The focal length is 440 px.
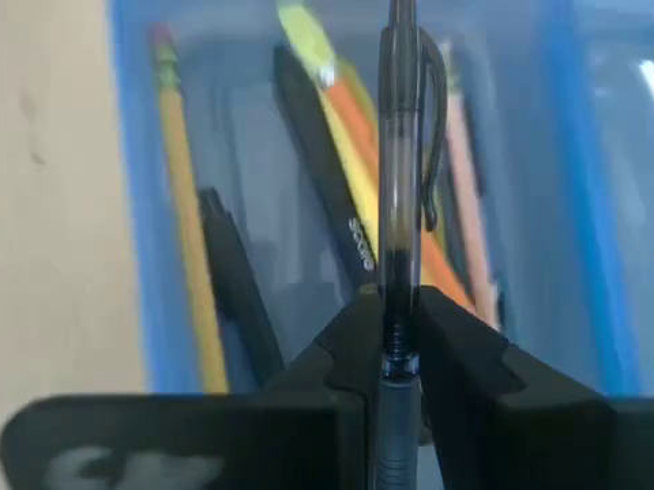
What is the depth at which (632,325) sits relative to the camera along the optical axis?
184mm

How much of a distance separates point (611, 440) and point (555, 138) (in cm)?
17.4

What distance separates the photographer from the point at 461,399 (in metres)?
0.070

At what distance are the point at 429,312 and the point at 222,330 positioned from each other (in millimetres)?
82

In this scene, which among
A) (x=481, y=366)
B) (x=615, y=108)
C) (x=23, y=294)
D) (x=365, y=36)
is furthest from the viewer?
(x=615, y=108)

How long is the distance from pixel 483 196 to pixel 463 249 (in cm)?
2.4

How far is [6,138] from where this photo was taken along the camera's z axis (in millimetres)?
141

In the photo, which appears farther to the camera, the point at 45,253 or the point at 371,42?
the point at 371,42

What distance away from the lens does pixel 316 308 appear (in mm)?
157

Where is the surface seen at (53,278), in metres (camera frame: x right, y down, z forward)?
(-0.084, 0.010, 0.141)

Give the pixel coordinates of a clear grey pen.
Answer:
(399, 151)

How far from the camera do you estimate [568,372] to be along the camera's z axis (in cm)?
17.2

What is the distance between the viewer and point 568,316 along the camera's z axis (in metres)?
0.176

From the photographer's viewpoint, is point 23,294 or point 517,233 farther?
point 517,233

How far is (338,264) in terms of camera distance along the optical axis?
159 mm

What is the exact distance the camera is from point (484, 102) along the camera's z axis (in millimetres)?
175

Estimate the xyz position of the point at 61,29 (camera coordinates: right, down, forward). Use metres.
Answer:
(-0.085, -0.069, 0.147)

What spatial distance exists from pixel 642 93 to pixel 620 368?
0.414 feet
